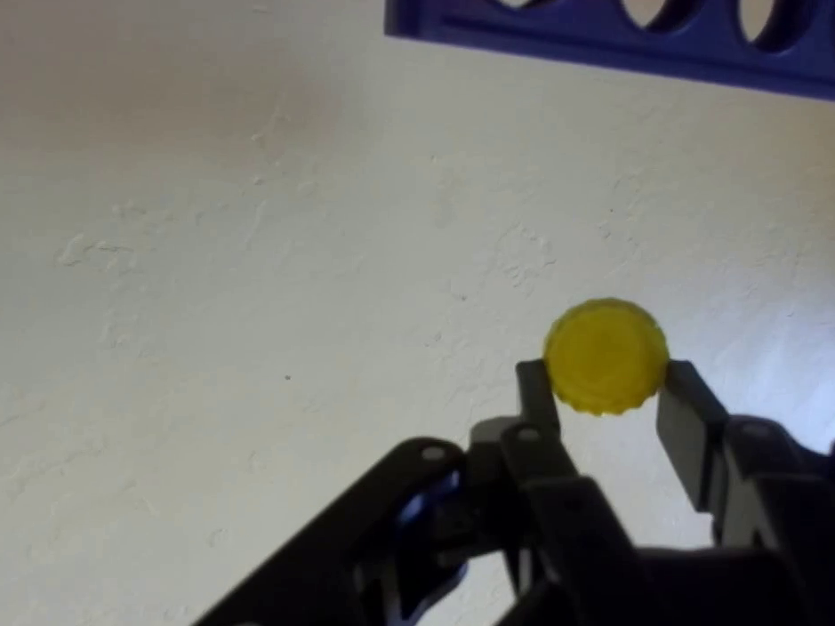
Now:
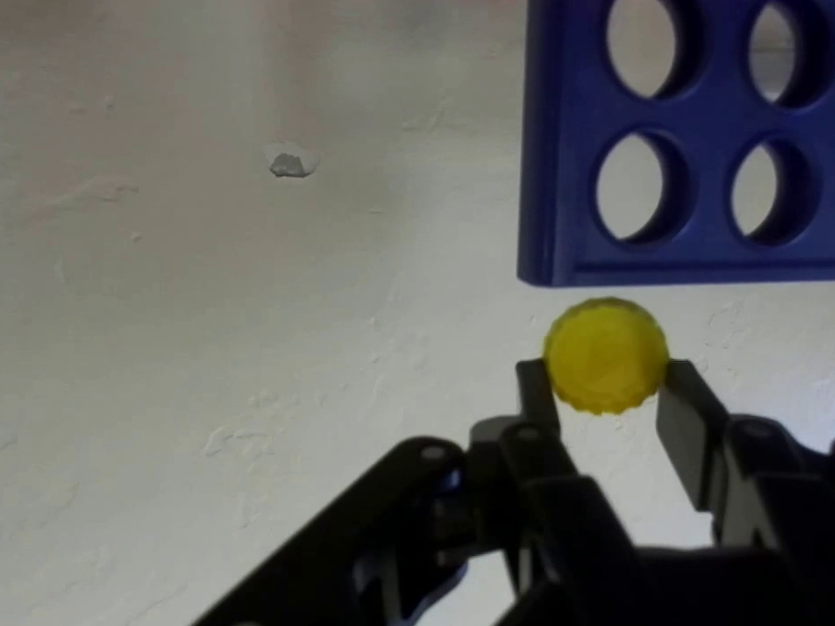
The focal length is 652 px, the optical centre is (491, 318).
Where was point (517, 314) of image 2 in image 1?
[418, 151]
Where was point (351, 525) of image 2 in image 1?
on the gripper
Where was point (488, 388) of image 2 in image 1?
[383, 227]
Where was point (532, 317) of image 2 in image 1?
[433, 156]
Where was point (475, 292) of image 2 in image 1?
[372, 120]
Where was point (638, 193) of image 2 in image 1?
hidden
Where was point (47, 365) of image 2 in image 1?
out of view
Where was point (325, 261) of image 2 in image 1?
[199, 61]
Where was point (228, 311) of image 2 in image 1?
[84, 103]
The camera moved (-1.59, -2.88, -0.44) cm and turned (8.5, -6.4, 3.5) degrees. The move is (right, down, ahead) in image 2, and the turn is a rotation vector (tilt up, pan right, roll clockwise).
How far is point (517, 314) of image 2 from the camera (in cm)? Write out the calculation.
Same point in image 1: (418, 151)
Lens distortion: small
Corrected for the turn = (418, 151) rotated by (-8.5, 6.4, -3.5) degrees = (485, 254)
Parallax in y = 254 − 314 = -60 px
Pixels from centre = 254 − 318 = -64 px
Depth = (focal length × move down − pixels from centre × move ahead) ÷ parallax = (652 × (-2.88) − (-64) × (-0.44)) ÷ (-60) = (-1877.76 − 28.16) ÷ (-60) = -1905.92 ÷ (-60) = 31.8 cm
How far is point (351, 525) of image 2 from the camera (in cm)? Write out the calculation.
Same point in image 1: it moves with the camera, so can't triangulate
Depth by eye ≈ 9.8 cm
